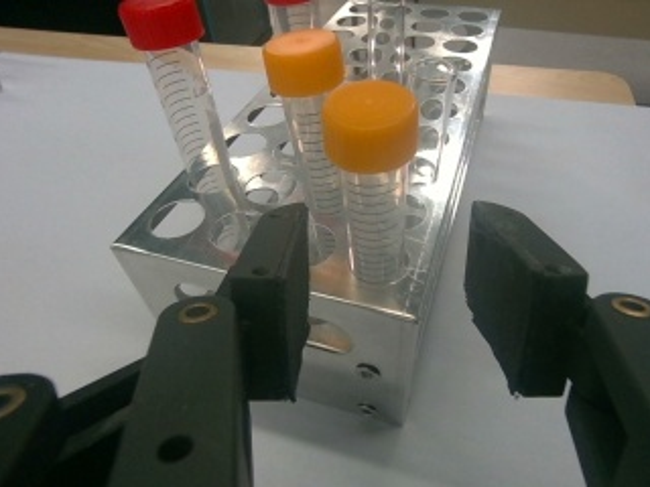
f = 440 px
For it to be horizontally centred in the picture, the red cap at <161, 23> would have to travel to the right.
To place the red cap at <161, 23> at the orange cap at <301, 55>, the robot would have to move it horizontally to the right in the image.
